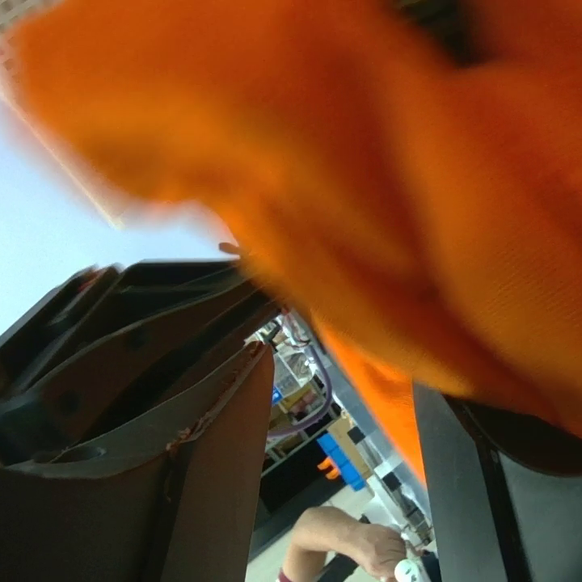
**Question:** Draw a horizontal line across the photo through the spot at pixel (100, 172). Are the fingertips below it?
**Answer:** yes

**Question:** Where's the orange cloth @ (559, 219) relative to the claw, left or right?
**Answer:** right

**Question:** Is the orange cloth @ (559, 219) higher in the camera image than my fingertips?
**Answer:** yes

